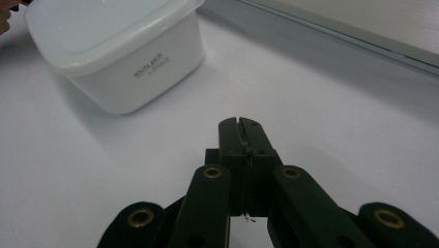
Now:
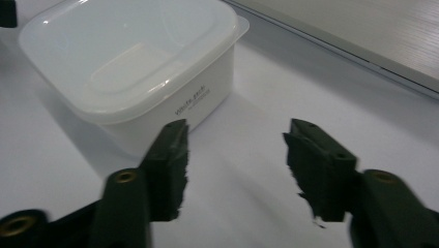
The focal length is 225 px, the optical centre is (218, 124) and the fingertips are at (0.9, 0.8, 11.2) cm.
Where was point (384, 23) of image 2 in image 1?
[406, 5]
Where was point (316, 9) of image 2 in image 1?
out of view
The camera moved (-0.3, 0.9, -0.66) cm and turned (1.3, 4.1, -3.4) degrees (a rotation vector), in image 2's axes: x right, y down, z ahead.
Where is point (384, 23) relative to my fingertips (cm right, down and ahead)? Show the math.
Same point in image 1: (406, 5)
Lens distortion: small
Without the rotation = (406, 5) rotated by (-1.3, -4.1, 3.4) degrees = (384, 28)
Disparity in y = 28 - 23 = 5 px, too small to triangulate
Depth ≈ 20.1 cm
Right of the camera ≈ 15.0 cm
Down from the camera ≈ -9.2 cm
From the fingertips = (right, down, depth) - fingertips = (15.0, -9.2, 20.1) - (0.9, 0.8, 11.2) = (14.1, -10.0, 8.9) cm
If I closed now, would that point be between the fingertips? no
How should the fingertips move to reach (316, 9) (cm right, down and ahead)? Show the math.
Same point in image 1: out of view, so can't triangulate
Depth ≈ 21.9 cm
Right of the camera = (x - centre x) × depth / focal length = (316 - 218) × 21.9 / 225 = 9.5 cm
Down from the camera = (y - centre y) × depth / focal length = (9 - 124) × 21.9 / 225 = -11.2 cm
From the fingertips = (right, down, depth) - fingertips = (9.5, -11.2, 21.9) - (0.9, 0.8, 11.2) = (8.6, -12.0, 10.7) cm
If I closed now, would that point be between the fingertips? no
